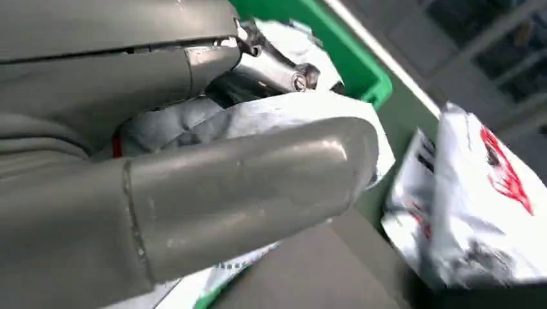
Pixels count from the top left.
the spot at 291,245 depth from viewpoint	9 inches
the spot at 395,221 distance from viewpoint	11 inches
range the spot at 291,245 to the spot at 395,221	5 inches
